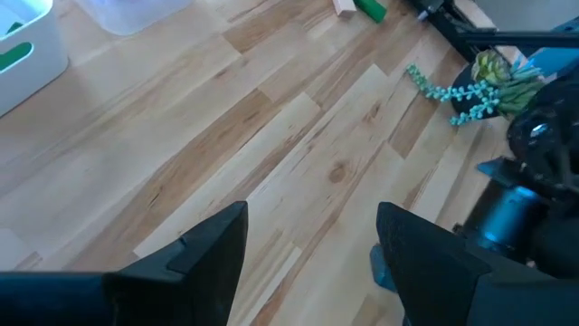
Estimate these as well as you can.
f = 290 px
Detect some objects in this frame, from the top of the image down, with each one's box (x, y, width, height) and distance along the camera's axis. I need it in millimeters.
white plastic basket: [0, 0, 68, 116]; 226 mm
green succulent plant: [406, 51, 138, 74]; 446 mm
dark plant pot: [451, 63, 47, 56]; 483 mm

